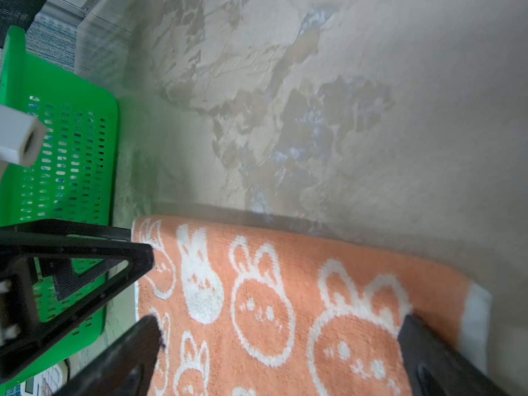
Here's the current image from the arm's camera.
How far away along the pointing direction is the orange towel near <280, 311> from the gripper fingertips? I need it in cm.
3.2 cm
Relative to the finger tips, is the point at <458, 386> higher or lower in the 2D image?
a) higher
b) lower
b
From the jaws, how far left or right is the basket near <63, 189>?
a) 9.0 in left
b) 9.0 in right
a
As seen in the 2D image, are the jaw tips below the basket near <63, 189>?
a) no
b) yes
b
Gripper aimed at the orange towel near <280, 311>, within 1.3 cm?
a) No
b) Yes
a
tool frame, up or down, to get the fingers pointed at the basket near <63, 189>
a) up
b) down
b
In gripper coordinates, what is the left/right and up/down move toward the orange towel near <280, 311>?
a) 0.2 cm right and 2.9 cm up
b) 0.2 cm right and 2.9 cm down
b
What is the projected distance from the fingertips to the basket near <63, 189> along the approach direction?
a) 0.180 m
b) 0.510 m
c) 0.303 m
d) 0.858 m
a
